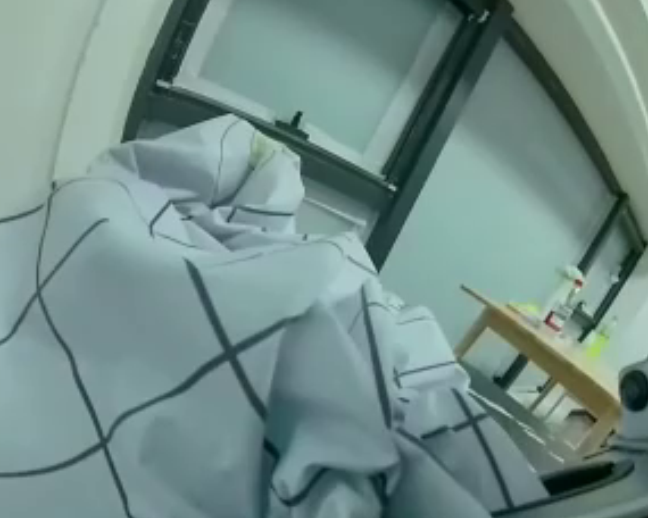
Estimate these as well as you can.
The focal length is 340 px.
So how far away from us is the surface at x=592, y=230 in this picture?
Somewhere near 201.0 centimeters.
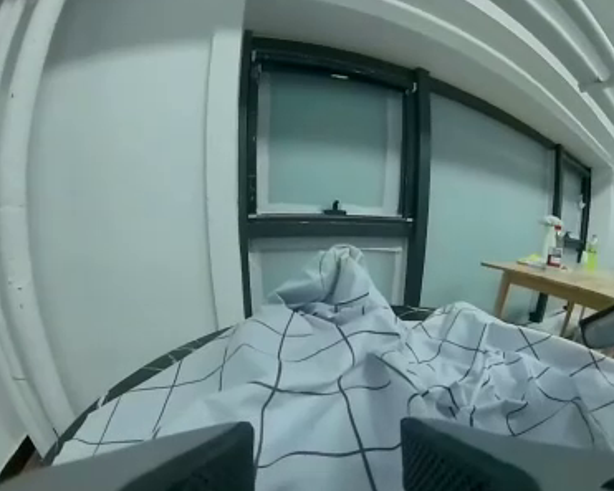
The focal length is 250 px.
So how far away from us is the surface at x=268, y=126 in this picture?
Somewhere near 111.7 centimeters.
